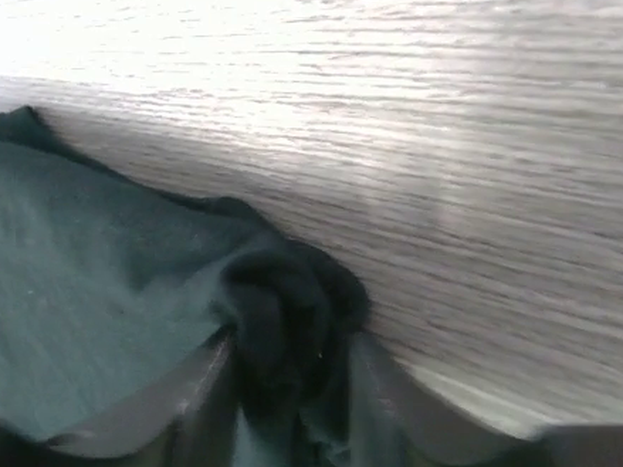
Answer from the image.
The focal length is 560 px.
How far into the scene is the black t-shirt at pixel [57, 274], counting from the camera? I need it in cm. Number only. 20.0
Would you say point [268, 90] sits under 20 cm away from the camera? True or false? true
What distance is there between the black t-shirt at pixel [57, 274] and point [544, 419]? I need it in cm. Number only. 16.7
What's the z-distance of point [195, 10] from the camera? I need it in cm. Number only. 15.5
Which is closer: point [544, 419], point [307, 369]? point [544, 419]
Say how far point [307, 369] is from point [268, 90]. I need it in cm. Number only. 7.2
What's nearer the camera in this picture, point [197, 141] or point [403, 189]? point [403, 189]
